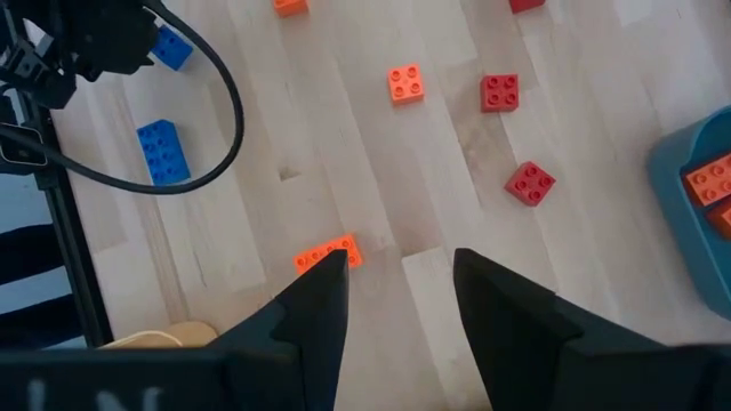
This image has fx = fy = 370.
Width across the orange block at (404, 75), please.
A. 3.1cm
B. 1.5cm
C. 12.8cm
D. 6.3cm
A.
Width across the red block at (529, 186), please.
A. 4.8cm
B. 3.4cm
B.
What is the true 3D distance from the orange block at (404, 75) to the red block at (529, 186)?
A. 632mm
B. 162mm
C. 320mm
B.
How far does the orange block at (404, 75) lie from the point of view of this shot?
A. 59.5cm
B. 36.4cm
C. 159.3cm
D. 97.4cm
B.
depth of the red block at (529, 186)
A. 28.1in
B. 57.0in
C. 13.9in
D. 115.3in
C.
